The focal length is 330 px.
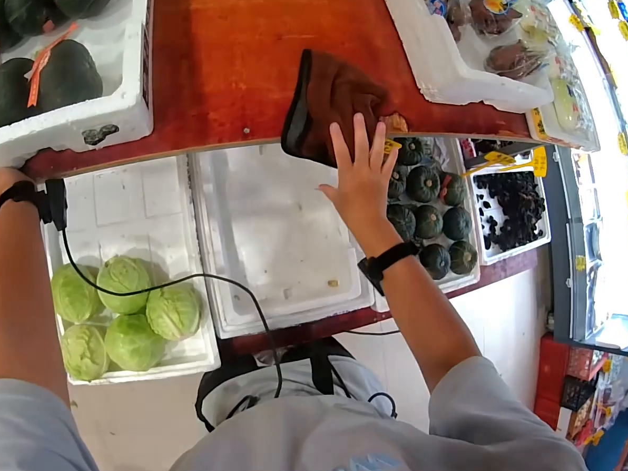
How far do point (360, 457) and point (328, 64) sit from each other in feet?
1.624

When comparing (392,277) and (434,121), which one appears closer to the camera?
(392,277)

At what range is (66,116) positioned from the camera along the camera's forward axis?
0.852 feet

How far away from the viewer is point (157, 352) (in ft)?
2.185

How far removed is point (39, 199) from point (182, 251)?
1.623 feet

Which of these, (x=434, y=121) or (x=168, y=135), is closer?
(x=168, y=135)

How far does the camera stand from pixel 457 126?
0.555m

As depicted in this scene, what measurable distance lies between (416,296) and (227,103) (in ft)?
1.215

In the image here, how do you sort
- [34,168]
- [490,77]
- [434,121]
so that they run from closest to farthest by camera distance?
[34,168], [490,77], [434,121]

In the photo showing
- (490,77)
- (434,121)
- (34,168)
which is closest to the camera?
(34,168)

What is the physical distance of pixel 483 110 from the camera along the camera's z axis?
575 millimetres

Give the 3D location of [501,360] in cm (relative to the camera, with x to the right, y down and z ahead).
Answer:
(133.0, 86.1, 188.0)

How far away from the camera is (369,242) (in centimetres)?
46.5

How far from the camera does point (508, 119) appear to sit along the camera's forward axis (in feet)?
2.001

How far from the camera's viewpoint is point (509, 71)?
0.518m

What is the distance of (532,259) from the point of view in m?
1.272

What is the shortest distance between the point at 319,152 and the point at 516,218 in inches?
41.91

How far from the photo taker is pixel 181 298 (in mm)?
665

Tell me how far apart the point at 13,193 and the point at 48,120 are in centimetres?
11.7

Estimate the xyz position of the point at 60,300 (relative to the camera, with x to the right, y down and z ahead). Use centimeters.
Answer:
(-57.7, 15.0, 56.4)

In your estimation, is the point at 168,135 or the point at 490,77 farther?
the point at 490,77

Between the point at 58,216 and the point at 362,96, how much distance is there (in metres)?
0.465

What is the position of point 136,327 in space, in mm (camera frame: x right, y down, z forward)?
(-403, 210, 641)
